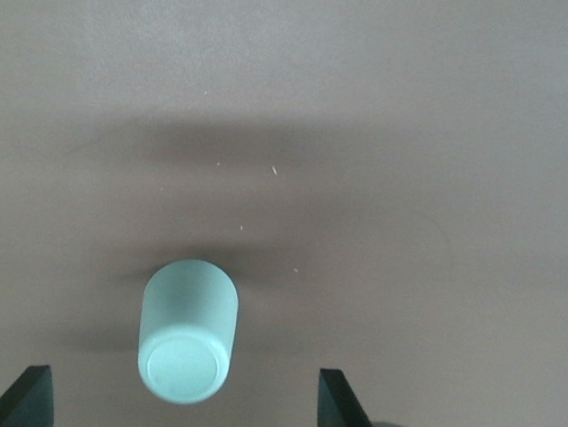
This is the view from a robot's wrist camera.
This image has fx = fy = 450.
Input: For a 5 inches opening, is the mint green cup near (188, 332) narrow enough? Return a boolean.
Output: True
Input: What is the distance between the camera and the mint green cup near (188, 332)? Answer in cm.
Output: 26.7 centimetres
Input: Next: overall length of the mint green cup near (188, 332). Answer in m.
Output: 0.102 metres
